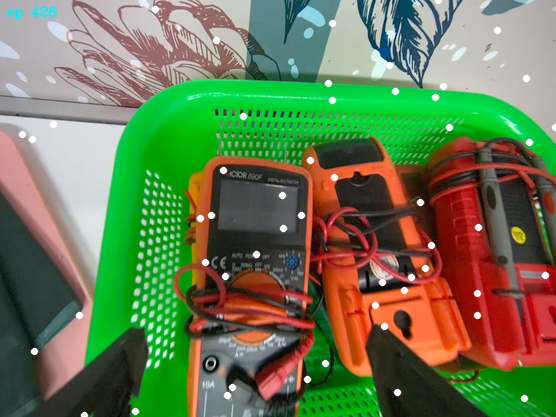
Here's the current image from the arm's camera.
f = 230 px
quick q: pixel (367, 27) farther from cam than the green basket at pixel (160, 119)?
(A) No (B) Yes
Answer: (B)
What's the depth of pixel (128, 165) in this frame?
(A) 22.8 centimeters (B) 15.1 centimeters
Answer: (B)
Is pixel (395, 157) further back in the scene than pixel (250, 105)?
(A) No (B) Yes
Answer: (B)
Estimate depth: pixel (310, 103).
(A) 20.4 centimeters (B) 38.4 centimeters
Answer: (A)
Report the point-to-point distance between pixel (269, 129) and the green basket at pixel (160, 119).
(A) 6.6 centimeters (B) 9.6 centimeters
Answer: (B)
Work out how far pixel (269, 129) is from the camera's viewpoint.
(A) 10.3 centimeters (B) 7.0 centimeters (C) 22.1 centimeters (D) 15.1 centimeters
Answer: (C)
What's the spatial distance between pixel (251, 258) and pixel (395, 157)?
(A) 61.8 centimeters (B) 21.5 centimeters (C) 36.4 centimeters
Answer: (B)
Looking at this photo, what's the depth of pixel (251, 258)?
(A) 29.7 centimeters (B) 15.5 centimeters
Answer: (B)
